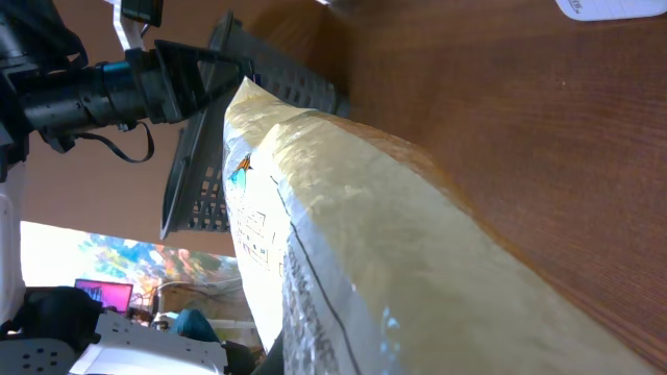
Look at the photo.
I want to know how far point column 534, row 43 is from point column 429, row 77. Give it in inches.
6.3 in.
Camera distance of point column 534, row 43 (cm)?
38.5 cm.
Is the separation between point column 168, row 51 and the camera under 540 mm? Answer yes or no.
Yes.
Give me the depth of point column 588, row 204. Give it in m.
0.299 m.
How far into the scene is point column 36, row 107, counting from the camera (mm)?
308 mm.
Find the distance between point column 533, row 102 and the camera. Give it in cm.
36.8 cm.
